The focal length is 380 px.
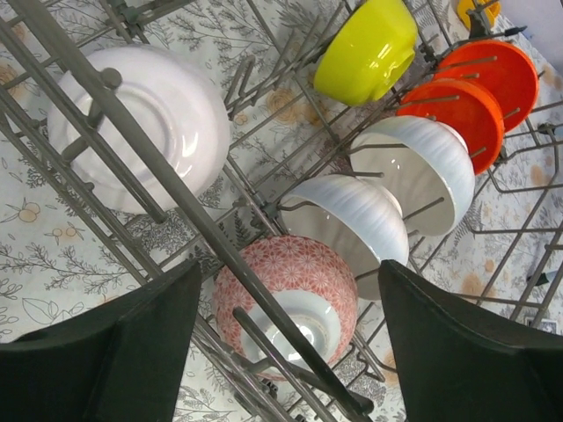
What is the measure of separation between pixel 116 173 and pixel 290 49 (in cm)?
32.9

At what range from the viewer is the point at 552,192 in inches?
25.52

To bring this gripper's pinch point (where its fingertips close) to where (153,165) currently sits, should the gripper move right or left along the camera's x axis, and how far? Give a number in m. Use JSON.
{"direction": "left", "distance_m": 0.034}

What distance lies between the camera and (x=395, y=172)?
1.038ft

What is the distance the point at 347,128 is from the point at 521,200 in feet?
1.194

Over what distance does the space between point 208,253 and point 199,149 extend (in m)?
0.135

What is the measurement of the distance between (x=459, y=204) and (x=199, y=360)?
10.10 inches

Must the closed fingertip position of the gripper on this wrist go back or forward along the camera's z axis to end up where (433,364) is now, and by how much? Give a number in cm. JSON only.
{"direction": "back", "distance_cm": 6.3}

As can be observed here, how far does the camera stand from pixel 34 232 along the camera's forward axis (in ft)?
0.933

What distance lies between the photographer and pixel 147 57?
0.709 ft

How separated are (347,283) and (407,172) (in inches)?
4.20

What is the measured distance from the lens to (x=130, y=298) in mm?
103

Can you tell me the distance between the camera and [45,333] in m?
0.077

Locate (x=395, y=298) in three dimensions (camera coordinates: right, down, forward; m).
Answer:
(0.036, 0.028, 0.118)

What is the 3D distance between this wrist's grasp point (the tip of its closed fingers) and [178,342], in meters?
0.053

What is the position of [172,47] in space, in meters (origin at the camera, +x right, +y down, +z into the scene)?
(-0.098, -0.147, 0.345)

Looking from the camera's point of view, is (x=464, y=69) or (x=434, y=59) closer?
(x=464, y=69)

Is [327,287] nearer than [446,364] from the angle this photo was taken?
No

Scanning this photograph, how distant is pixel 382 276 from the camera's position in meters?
0.135

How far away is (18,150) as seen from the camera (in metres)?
0.282

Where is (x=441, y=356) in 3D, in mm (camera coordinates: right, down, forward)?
(35, 32, 81)

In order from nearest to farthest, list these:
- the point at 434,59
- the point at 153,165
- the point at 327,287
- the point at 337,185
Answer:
the point at 153,165 → the point at 327,287 → the point at 337,185 → the point at 434,59

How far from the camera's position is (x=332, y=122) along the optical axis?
0.385 m

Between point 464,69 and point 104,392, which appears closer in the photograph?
point 104,392

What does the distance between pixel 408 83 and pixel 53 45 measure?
47.8 centimetres

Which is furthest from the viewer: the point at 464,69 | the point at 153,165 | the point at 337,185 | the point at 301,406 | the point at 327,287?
the point at 464,69

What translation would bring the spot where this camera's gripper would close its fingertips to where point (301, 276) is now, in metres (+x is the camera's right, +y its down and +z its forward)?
(0.009, 0.024, 0.108)
